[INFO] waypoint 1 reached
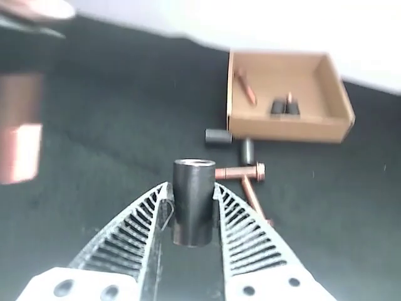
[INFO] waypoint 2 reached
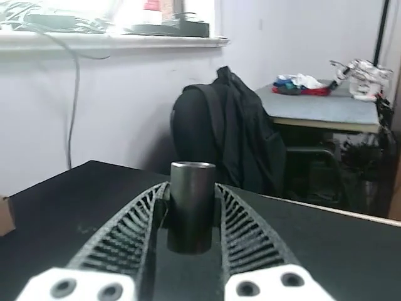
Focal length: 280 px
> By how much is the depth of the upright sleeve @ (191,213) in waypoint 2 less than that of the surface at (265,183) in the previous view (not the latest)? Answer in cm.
22.0 cm
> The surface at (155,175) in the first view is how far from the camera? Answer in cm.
36.1 cm
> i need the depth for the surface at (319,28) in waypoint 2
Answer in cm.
179.0 cm
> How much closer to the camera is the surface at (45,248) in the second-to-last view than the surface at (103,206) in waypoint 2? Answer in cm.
15.4 cm
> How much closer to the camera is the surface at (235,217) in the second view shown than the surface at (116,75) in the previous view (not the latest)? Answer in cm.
37.0 cm
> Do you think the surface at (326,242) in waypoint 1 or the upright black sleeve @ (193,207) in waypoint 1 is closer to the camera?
the upright black sleeve @ (193,207) in waypoint 1
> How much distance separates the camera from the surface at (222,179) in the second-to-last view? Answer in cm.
34.6 cm
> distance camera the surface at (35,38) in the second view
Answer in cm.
47.7 cm
